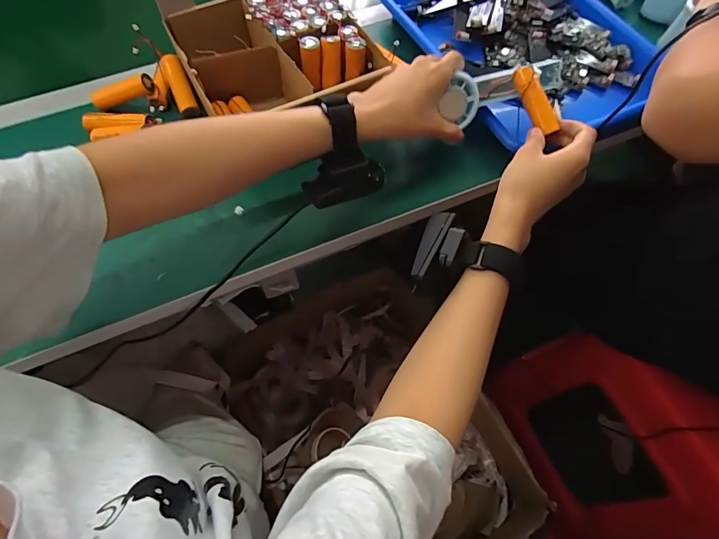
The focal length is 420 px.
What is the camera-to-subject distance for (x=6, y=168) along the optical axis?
9.89 inches

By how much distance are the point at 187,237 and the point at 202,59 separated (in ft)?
0.607

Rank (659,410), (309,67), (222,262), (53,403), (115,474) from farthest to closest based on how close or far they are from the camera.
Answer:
(659,410)
(309,67)
(222,262)
(53,403)
(115,474)

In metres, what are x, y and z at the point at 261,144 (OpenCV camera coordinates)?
(-0.077, -0.098, 0.331)

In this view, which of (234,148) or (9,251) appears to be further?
(234,148)

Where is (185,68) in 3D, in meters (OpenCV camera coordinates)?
(-0.198, -0.229, 0.481)

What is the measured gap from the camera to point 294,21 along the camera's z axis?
1.500 feet

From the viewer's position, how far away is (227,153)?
32.3 centimetres

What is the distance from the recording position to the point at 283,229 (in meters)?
0.423

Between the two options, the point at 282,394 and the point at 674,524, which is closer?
the point at 674,524

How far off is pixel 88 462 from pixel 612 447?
105.3 centimetres

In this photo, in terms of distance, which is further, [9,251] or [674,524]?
[674,524]

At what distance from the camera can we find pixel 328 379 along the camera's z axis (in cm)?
82.9

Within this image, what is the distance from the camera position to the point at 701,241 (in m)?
0.462

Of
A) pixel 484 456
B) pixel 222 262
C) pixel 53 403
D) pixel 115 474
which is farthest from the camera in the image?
pixel 484 456

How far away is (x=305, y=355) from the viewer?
0.865 meters

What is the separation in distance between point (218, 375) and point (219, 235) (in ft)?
1.074

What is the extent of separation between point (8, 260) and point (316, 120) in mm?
227

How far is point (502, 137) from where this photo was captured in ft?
1.461

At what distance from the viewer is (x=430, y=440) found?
0.283m

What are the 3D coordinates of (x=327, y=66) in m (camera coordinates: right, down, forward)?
(-0.035, -0.221, 0.460)

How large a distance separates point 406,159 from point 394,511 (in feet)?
1.152
